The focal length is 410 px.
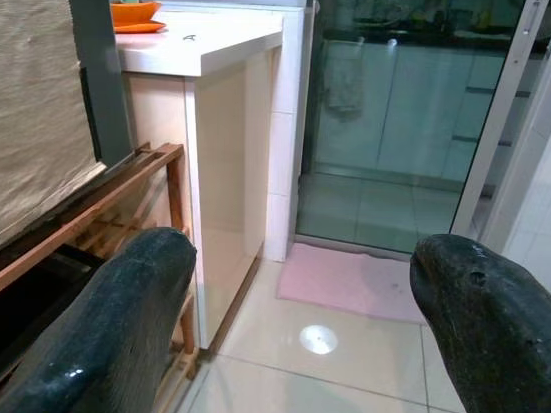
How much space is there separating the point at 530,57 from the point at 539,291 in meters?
1.341

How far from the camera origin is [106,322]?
0.199 ft

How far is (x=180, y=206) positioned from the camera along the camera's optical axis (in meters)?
0.794

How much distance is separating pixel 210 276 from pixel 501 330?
2.910 ft

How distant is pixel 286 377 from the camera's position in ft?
3.433

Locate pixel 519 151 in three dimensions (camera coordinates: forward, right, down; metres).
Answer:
(1.212, 0.729, -0.164)

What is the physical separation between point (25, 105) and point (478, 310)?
455mm

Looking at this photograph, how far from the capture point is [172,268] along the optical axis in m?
0.087

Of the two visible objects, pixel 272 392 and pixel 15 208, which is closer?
pixel 15 208

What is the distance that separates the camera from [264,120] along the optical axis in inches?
45.86

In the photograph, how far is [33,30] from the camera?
0.398 meters

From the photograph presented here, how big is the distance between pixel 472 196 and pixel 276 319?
0.763 m

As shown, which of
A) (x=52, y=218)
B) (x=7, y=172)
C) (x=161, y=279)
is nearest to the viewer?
(x=161, y=279)

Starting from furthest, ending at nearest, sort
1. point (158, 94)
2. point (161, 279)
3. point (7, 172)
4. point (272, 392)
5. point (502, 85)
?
point (502, 85)
point (272, 392)
point (158, 94)
point (7, 172)
point (161, 279)

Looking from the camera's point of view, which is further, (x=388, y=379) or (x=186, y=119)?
(x=388, y=379)

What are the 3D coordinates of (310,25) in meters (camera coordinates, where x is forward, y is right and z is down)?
(1.144, 0.098, -0.513)

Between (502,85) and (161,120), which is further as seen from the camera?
(502,85)

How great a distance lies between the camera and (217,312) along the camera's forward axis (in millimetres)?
1027

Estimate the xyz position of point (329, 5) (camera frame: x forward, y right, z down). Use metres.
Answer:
(1.222, 0.162, -0.608)

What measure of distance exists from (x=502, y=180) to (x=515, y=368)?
141.2cm

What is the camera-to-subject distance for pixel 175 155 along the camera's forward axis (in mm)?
714

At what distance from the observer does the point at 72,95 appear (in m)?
0.464

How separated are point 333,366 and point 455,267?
1101 mm
